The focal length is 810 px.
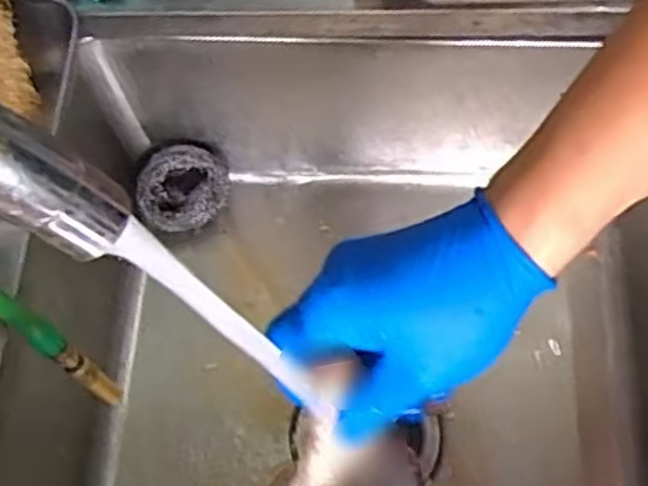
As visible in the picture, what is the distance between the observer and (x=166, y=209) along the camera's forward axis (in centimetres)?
67.6

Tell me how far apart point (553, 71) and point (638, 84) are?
259 mm

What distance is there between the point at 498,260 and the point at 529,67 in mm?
278

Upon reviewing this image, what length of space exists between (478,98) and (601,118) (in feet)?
0.949

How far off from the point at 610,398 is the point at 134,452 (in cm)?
35.6

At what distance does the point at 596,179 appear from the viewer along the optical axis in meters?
0.316

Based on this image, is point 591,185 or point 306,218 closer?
point 591,185

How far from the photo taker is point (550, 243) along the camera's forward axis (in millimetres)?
322

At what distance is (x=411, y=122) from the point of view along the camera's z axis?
25.21 inches

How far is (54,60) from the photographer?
1.757 feet

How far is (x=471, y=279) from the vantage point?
12.89 inches

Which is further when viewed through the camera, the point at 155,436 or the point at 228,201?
the point at 228,201

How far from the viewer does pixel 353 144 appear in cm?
67.4

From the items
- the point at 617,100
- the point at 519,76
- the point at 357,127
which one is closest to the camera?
the point at 617,100

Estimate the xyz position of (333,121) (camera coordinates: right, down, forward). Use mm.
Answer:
(7, -97, 647)

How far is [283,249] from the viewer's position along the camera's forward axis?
2.305 feet

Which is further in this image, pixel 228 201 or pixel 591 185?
pixel 228 201

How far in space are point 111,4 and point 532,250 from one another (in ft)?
1.092

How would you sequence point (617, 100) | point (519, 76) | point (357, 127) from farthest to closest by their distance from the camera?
point (357, 127), point (519, 76), point (617, 100)

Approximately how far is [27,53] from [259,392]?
301 mm

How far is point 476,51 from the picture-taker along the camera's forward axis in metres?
0.546

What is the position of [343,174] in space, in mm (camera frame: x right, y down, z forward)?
(17, -60, 703)

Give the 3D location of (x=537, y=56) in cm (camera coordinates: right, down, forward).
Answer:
(14.5, -12.7, 54.7)
